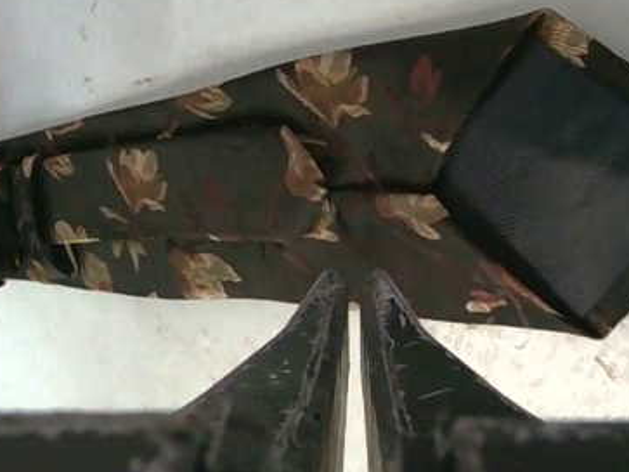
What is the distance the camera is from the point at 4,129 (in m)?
0.320

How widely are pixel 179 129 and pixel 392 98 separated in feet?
0.273

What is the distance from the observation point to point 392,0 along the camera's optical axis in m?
0.192

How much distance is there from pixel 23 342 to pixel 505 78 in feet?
0.914

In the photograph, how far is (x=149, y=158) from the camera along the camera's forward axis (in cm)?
24.8

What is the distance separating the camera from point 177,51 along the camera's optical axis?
24.5 centimetres

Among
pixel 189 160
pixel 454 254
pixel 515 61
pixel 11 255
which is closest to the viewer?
pixel 515 61

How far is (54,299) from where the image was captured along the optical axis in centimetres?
33.4

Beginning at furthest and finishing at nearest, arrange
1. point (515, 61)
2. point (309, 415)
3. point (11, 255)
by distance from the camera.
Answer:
point (11, 255), point (515, 61), point (309, 415)

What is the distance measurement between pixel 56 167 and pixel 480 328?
17.0 centimetres

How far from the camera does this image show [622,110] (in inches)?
6.10

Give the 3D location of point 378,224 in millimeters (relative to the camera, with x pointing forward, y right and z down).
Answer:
(202, 18, -3)

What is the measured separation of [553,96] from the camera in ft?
0.535

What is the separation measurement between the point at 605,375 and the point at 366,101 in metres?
0.093

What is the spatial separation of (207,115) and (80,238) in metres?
0.084

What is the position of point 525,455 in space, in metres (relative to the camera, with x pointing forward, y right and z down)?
(0.034, 0.010, 0.010)

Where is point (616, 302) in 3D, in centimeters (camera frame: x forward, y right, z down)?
(17.5, 7.2, 1.6)

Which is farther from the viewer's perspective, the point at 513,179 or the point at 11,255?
the point at 11,255

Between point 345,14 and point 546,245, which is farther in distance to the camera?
point 345,14

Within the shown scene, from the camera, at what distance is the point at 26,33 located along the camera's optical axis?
0.961ft

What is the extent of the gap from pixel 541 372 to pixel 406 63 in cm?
8.9

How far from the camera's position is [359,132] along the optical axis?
0.202 metres

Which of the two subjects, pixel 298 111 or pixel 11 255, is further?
pixel 11 255
